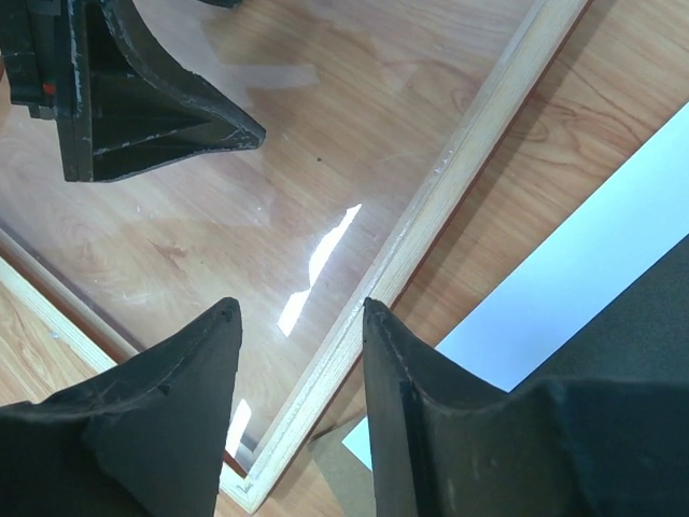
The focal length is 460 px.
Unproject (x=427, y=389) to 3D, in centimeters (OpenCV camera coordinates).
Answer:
(1.4, 2.2, 7.8)

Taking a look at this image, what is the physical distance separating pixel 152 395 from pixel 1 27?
13.7cm

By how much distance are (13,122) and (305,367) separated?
265mm

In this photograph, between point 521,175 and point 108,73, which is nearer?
point 108,73

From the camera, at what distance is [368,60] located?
0.750 feet

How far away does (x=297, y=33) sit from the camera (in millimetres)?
239

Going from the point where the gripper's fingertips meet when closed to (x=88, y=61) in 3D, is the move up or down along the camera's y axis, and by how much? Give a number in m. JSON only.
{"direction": "up", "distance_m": 0.075}

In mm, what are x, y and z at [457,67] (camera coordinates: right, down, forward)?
(52, -89, 217)

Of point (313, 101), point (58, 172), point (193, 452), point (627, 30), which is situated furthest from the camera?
point (58, 172)

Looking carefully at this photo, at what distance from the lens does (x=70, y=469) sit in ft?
0.171

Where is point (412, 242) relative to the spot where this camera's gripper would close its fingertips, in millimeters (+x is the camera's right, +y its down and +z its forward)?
(45, -24, 56)

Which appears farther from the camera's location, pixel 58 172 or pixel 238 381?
pixel 58 172

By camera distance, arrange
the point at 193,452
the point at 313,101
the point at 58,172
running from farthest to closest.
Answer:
the point at 58,172, the point at 313,101, the point at 193,452

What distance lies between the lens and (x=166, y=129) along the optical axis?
7.06 inches

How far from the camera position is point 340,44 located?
9.16 inches

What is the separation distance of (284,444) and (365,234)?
4.41 inches

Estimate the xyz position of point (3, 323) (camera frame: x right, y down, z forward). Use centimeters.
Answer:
(-24.1, 4.6, 30.9)

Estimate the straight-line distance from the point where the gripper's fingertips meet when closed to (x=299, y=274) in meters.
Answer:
0.094

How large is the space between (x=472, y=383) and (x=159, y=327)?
23.0cm

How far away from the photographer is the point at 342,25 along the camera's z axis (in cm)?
23.2

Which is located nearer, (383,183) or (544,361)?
(544,361)

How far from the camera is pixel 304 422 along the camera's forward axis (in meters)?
0.223

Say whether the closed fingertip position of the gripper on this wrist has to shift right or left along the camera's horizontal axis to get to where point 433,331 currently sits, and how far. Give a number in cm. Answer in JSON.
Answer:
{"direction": "right", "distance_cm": 5.8}

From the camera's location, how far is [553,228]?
8.13 inches

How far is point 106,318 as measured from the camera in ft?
0.924

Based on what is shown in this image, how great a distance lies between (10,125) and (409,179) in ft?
0.921

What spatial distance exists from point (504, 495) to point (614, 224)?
18.8 centimetres
